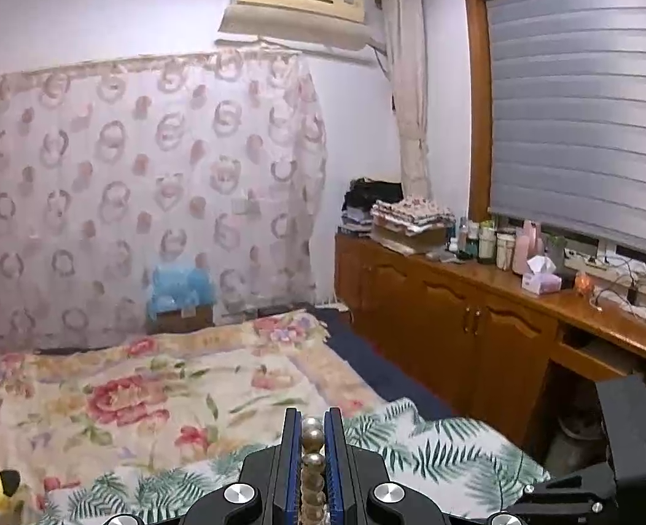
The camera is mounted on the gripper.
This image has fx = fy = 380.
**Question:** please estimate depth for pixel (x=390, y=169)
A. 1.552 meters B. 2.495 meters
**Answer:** B.

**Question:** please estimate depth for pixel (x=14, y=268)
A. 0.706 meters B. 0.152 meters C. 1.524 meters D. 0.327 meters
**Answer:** C.

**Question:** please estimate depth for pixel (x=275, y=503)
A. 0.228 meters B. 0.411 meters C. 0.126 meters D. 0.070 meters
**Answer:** D.

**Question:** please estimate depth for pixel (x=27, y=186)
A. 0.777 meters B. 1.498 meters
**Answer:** B.

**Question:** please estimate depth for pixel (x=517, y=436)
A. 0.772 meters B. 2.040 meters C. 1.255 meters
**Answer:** C.

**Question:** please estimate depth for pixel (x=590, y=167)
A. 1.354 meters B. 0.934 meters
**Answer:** A.

